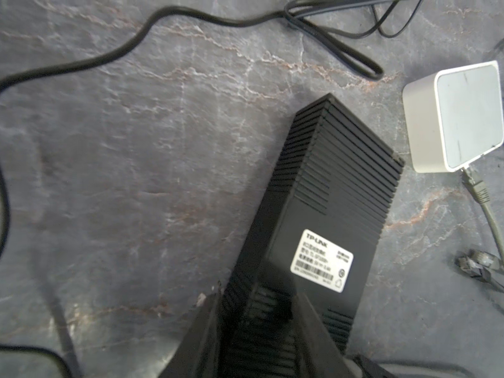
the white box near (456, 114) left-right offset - 0.156 m right
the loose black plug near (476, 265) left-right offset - 0.211 m right
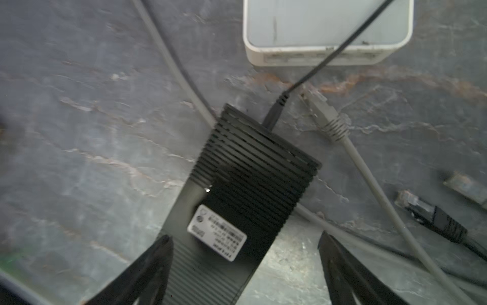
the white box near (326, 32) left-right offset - 0.053 m right
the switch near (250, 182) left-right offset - 0.004 m right
